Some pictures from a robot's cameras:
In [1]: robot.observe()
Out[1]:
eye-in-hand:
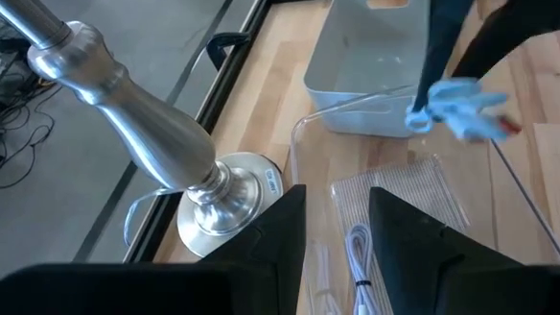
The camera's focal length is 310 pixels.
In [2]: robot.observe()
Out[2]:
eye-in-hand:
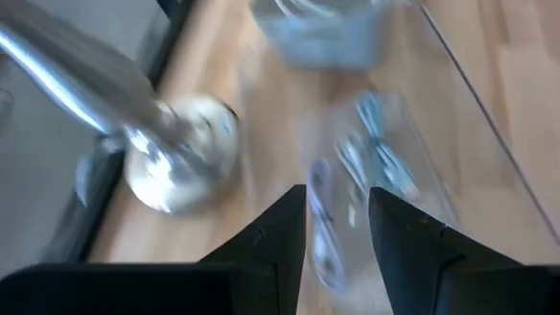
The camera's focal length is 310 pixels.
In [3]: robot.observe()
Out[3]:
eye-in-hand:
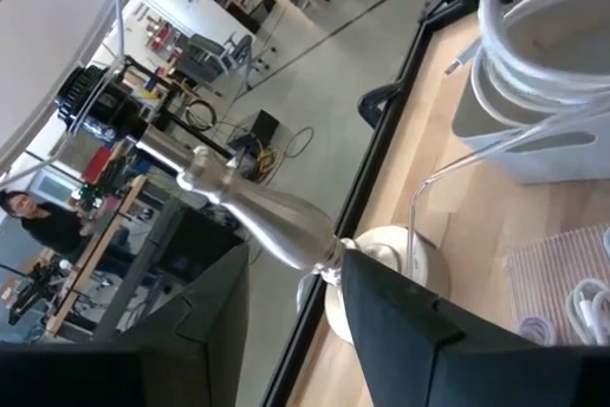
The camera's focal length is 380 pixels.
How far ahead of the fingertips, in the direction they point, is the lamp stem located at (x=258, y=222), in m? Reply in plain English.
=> Close to 0.195 meters.
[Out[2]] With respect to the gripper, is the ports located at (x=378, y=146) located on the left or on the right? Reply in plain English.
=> For the ports located at (x=378, y=146), it's right.
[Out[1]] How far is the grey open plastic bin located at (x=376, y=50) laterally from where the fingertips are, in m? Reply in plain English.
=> Should be 0.089 meters right.
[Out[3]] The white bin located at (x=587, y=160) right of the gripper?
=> Yes
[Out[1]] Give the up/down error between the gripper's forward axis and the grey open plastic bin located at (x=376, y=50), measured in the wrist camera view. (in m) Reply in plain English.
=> A correction of 0.030 meters up.
